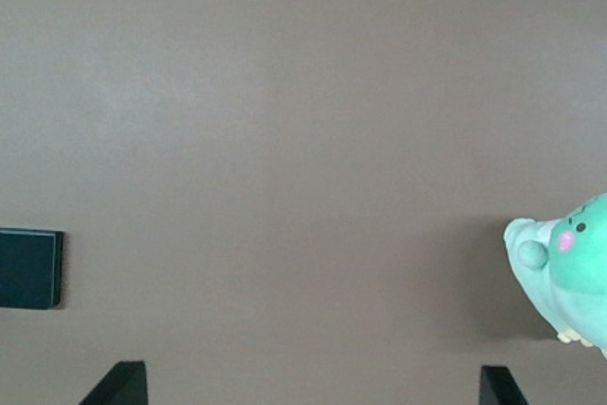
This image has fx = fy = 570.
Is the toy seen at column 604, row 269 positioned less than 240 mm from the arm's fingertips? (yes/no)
no

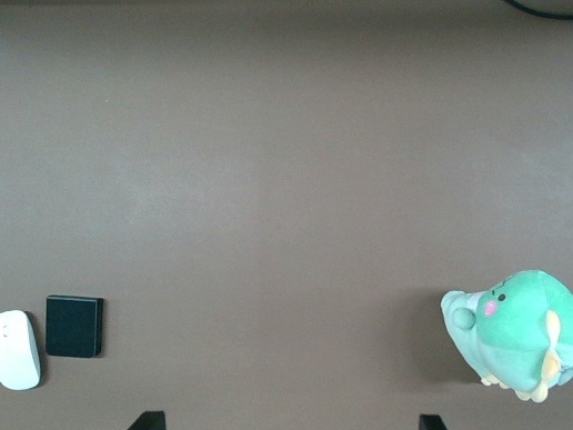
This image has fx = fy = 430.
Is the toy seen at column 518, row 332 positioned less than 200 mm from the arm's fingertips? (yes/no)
no

